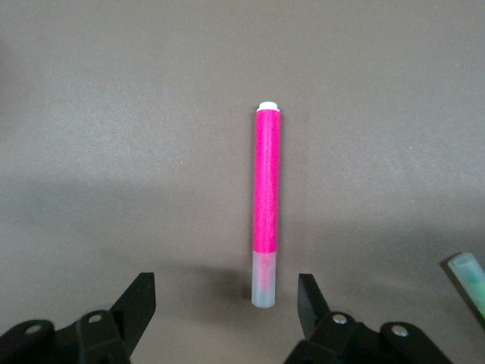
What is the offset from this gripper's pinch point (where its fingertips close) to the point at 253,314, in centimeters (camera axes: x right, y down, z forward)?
(1.6, 2.5, 3.4)

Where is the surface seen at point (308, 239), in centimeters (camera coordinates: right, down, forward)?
(4.3, 3.6, 19.6)

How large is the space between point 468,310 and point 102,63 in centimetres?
29.7

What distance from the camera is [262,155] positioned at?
188 mm

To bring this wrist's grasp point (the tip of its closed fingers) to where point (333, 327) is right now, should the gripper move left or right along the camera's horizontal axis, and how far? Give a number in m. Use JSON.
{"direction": "right", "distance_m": 0.042}

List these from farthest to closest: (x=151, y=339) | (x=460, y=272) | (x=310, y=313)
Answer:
1. (x=151, y=339)
2. (x=460, y=272)
3. (x=310, y=313)

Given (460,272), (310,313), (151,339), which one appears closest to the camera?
(310,313)

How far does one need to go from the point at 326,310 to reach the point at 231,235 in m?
0.093

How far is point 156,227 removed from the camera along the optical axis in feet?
0.668

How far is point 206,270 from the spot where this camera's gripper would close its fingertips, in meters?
0.040

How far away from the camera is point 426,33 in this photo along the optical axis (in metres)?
0.190

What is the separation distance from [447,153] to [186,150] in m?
0.172

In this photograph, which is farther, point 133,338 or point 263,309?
point 263,309

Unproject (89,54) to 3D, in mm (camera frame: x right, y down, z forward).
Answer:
(-111, -93, 207)

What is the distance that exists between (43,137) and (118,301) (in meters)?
0.151

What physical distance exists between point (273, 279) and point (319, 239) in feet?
0.133

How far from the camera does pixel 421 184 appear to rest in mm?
190

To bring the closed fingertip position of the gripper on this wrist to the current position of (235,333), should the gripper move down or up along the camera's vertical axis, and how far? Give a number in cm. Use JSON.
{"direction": "down", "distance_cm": 3.9}

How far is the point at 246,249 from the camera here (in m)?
0.199

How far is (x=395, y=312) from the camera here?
191 mm

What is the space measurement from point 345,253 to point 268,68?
13.4cm

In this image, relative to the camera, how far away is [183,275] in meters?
0.202

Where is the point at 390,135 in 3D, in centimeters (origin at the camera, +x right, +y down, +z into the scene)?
(9.6, -3.2, 19.2)

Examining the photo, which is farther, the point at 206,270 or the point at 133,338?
the point at 206,270

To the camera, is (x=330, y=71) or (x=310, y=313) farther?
(x=330, y=71)

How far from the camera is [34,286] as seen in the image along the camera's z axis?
210 mm

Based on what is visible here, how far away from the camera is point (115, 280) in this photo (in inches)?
8.09
